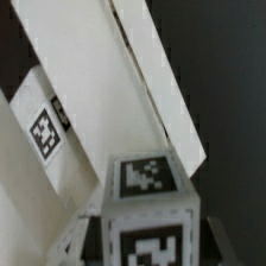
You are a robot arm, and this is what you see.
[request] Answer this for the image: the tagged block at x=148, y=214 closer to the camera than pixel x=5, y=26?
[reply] yes
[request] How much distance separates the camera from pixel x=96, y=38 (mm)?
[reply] 84 mm
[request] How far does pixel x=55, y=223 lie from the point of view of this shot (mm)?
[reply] 118 mm
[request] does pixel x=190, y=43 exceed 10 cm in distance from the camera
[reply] yes
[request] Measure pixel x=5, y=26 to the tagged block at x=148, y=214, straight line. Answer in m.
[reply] 0.19 m
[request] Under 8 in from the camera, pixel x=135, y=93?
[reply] yes
